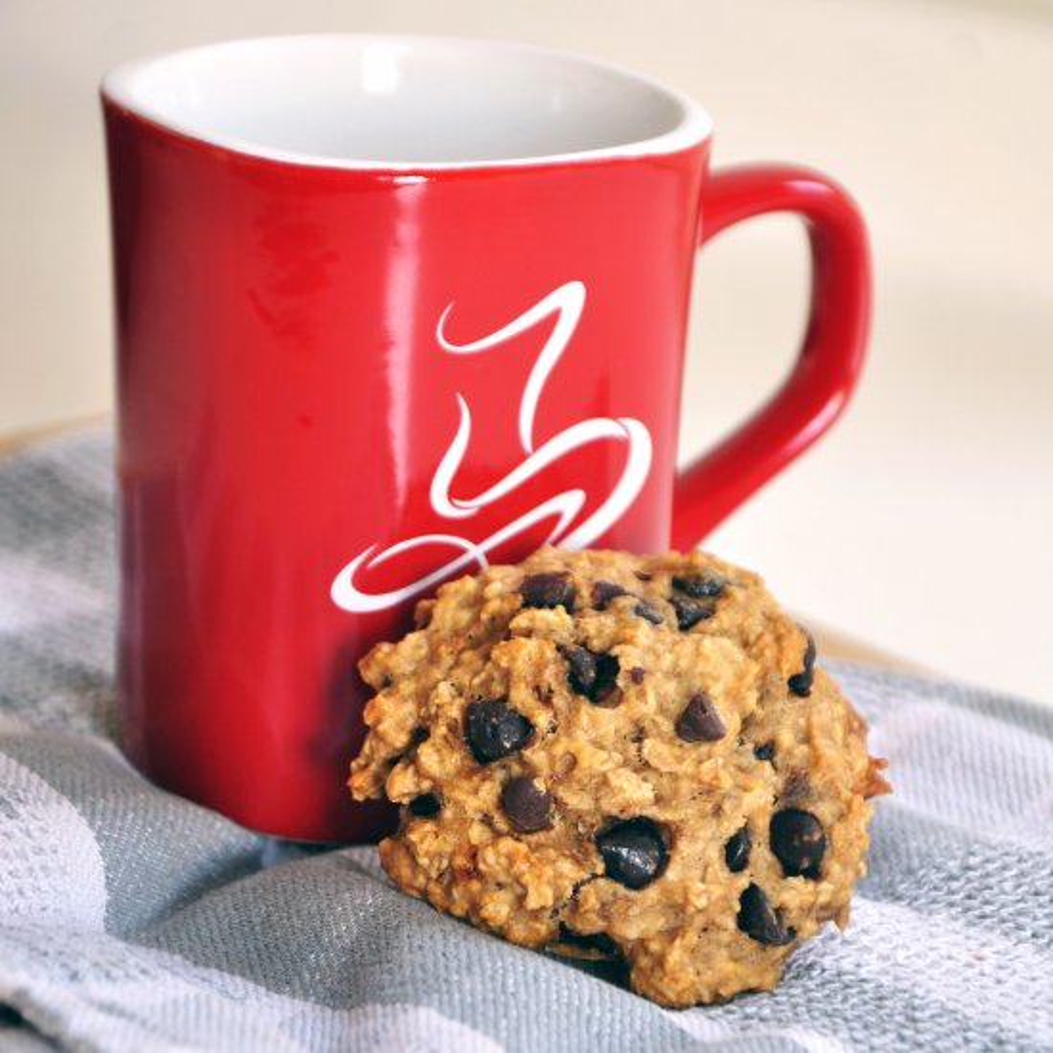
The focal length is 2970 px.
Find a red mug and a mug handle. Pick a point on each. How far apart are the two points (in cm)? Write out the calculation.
Red mug: pixel (401, 370), depth: about 37.8 cm
Mug handle: pixel (816, 353), depth: about 45.2 cm
Gap in the image plane: about 6.0 cm
Depth gap = 45.2 - 37.8 = 7.4 cm
Distance = sqrt(gap in the image plane^2 + depth gap^2) = sqrt(6.0^2 + 7.4^2) = 9.5 cm
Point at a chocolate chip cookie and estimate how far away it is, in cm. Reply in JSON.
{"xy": [623, 768], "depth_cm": 36.3}
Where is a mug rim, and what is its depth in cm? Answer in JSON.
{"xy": [146, 108], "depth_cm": 38.1}
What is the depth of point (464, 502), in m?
0.39
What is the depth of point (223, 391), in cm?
38.4
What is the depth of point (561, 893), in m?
0.36
